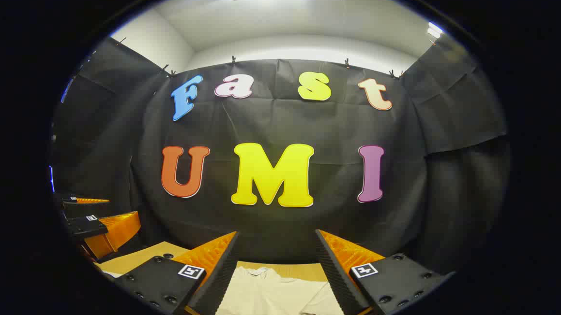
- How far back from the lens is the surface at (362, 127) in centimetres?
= 70.4
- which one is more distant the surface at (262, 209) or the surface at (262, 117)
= surface at (262, 117)
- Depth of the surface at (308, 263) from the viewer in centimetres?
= 55.7
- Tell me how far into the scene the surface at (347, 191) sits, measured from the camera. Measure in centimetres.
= 62.0
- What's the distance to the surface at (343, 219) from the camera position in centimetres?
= 59.5
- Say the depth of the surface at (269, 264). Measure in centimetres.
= 55.7
